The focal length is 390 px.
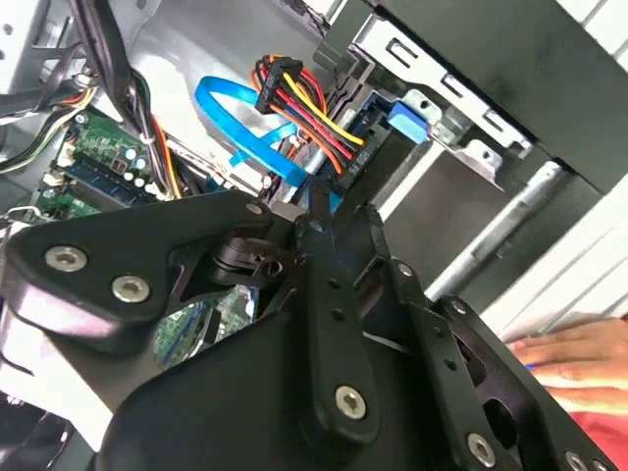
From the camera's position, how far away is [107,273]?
0.228 ft

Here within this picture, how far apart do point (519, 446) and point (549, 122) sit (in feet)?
0.381

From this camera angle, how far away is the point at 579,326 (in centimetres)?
40.4

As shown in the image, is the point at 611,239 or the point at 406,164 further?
the point at 611,239

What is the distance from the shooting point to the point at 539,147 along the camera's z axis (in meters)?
0.155

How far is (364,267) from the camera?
0.426 ft

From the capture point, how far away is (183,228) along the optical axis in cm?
9.1

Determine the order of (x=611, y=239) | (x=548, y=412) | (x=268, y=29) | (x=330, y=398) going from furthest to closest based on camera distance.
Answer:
(x=611, y=239) → (x=268, y=29) → (x=548, y=412) → (x=330, y=398)

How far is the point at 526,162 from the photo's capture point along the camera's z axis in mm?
158

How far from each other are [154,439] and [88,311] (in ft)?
0.076

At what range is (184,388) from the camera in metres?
0.062

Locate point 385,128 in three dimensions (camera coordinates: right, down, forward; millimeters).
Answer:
(31, -45, 167)

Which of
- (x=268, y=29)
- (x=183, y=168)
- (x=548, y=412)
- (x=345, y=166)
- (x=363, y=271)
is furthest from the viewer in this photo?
(x=268, y=29)

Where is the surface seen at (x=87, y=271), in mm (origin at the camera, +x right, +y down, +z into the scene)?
(-40, 7, 68)

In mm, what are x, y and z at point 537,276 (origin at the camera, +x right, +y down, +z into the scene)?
(224, 43, 384)

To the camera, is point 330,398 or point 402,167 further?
point 402,167

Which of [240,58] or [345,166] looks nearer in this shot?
[345,166]

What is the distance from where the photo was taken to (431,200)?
0.893 feet

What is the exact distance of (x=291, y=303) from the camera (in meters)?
0.095

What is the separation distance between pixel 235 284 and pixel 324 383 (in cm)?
5.2

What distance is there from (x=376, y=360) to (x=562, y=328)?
0.421m

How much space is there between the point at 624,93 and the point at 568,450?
131mm

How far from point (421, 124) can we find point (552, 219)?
6.9 centimetres
